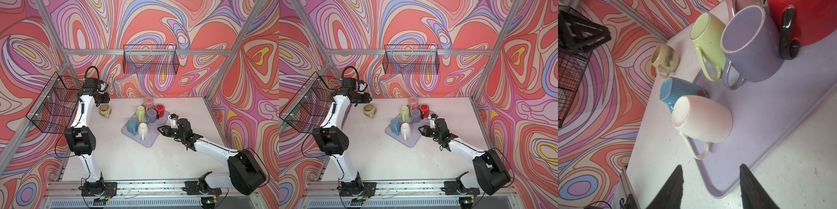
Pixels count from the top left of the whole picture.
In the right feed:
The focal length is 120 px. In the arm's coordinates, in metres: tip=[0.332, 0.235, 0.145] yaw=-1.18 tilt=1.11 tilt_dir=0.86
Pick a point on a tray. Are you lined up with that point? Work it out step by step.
Tray: at (774, 108)
Spot straight below the gripper: (764, 167)
Gap right in the picture ≈ 0.036 m
Gap up in the picture ≈ 0.082 m
Picture right, in the arm's axes = (cos(yaw), sin(yaw)) = (cos(-1.18), sin(-1.18)) = (0.381, -0.925)
Picture up, in the arm's axes = (-sin(yaw), cos(yaw)) = (0.925, 0.381)
Move = gap right × picture right + gap up × picture up = 0.036 × (0.381, -0.925) + 0.082 × (0.925, 0.381) = (0.090, -0.002) m
New position = tip + move = (0.332, 0.235) + (0.090, -0.002) = (0.422, 0.233) m
Distance to move = √(0.090² + (-0.002)²) = 0.090 m
Lined up (within 0.02 m)? 0.090 ≥ 0.02, so no
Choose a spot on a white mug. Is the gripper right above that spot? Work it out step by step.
White mug: at (704, 123)
Spot straight below the gripper: (764, 167)
Gap right in the picture ≈ -0.058 m
Gap up in the picture ≈ 0.063 m
Picture right, in the arm's axes = (cos(yaw), sin(yaw)) = (cos(-1.18), sin(-1.18)) = (0.381, -0.925)
Picture up, in the arm's axes = (-sin(yaw), cos(yaw)) = (0.925, 0.381)
Move = gap right × picture right + gap up × picture up = -0.058 × (0.381, -0.925) + 0.063 × (0.925, 0.381) = (0.036, 0.078) m
New position = tip + move = (0.332, 0.235) + (0.036, 0.078) = (0.368, 0.313) m
Distance to move = √(0.036² + 0.078²) = 0.086 m
Lined up (within 0.02 m)? 0.086 ≥ 0.02, so no
